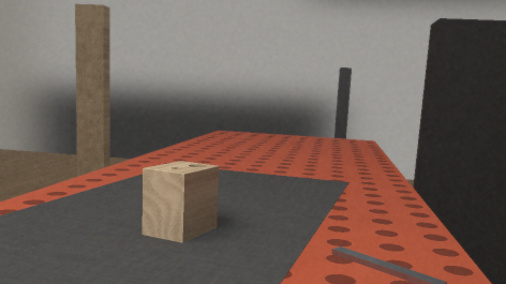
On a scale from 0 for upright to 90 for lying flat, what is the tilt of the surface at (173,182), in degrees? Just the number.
0
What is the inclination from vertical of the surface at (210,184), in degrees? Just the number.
0
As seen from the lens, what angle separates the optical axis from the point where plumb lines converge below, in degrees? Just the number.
84
